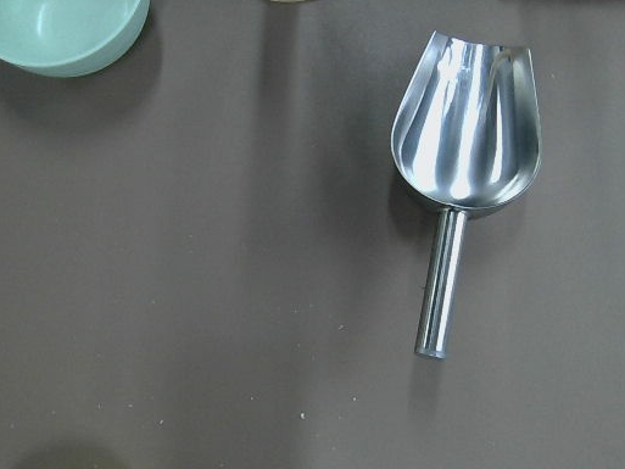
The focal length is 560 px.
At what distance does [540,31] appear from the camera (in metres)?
0.424

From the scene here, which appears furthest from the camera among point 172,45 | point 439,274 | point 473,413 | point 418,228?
point 172,45

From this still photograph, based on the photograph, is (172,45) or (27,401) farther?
(172,45)

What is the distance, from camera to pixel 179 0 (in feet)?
1.468

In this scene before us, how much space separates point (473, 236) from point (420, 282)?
0.049 meters

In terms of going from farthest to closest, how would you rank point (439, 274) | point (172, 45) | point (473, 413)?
point (172, 45)
point (473, 413)
point (439, 274)

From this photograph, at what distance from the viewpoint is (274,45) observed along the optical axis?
0.435m

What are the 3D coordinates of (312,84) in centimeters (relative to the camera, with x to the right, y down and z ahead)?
(0.0, -11.2, 42.6)

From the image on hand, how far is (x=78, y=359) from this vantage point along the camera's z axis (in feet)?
1.293

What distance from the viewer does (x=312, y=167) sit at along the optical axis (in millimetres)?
413

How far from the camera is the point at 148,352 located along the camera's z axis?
15.44 inches

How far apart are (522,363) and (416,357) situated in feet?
0.232

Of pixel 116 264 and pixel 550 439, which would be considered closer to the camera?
pixel 550 439

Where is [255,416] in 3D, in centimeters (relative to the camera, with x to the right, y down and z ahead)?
(-3.9, 12.4, 38.0)

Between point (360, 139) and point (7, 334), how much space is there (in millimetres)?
290

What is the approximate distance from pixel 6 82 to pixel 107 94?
8.3 cm

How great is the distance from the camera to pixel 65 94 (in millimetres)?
437

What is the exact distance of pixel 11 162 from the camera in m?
0.427

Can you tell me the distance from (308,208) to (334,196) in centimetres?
2.0

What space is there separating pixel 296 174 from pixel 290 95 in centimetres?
6.2

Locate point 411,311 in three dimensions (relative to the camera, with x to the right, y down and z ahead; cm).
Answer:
(6.8, 5.3, 38.8)

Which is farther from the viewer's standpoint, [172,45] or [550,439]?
[172,45]

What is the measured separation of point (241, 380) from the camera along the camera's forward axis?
1.262 feet
